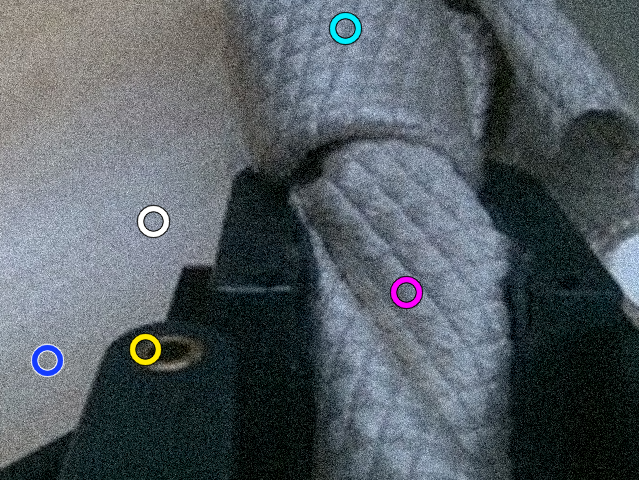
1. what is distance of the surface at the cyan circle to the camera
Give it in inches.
3.7 inches.
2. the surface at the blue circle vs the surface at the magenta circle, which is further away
The surface at the blue circle.
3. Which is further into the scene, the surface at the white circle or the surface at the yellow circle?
The surface at the white circle.
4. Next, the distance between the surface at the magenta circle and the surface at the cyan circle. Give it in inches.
1.3 inches.
